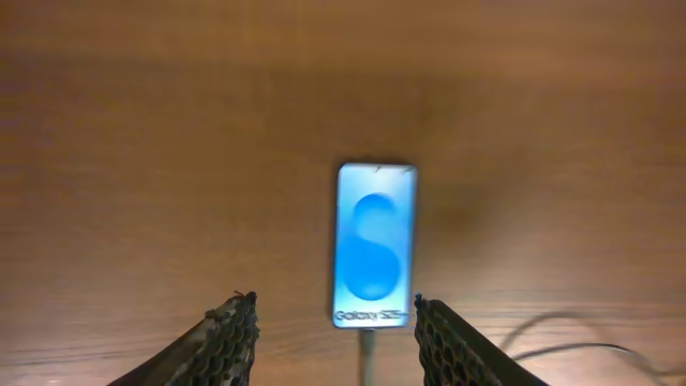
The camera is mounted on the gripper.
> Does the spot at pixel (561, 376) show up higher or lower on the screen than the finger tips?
lower
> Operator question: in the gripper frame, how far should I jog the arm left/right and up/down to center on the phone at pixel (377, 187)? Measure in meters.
right by 0.032 m, down by 0.065 m
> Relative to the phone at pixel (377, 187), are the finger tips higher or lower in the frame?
lower
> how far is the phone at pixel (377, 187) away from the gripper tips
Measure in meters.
0.236 m
